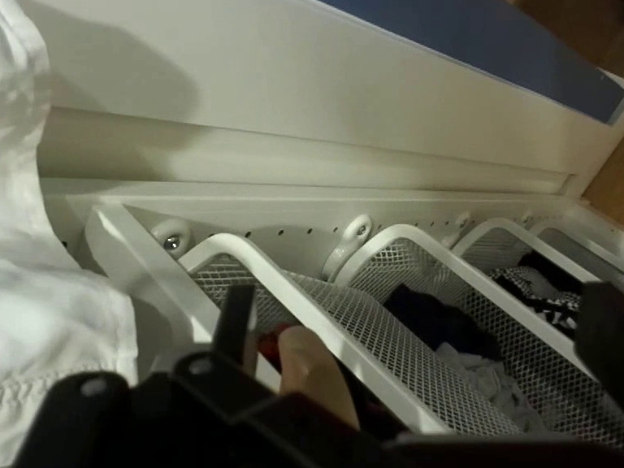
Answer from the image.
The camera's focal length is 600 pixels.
Who is nearer to the camera, the shelf at (152, 267) or the point at (458, 408)?
Closer: the shelf at (152, 267)
Of the point at (556, 296) and the point at (47, 158), which has the smaller depth?
The point at (47, 158) sits closer.
How far away does the point at (298, 446) sit from the point where this was shot?
Its depth is about 8.3 centimetres.
Give me the depth of the point at (90, 307).
19.8 centimetres, roughly.
distance the point at (200, 149) and the shelf at (152, 267)
Around 11.0 centimetres, point to point.
Need depth of the point at (445, 396) from the camera.
About 33.5 centimetres from the camera.
Camera distance of the point at (200, 149)?
35.4 centimetres from the camera.
